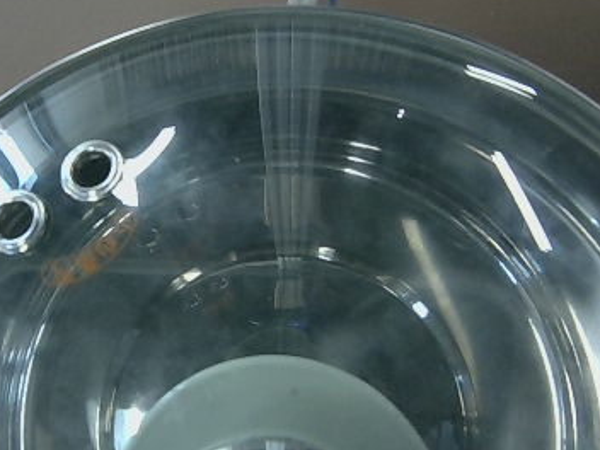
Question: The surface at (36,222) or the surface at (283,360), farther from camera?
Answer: the surface at (36,222)

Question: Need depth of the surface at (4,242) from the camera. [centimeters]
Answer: 20.7 cm

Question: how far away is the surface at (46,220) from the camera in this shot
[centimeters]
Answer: 21.0 cm

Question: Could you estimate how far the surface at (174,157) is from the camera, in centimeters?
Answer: 21.4 cm

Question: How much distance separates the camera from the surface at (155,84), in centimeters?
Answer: 20.2 cm

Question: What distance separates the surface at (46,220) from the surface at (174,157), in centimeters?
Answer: 3.9 cm

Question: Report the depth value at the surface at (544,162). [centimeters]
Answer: 20.1 cm

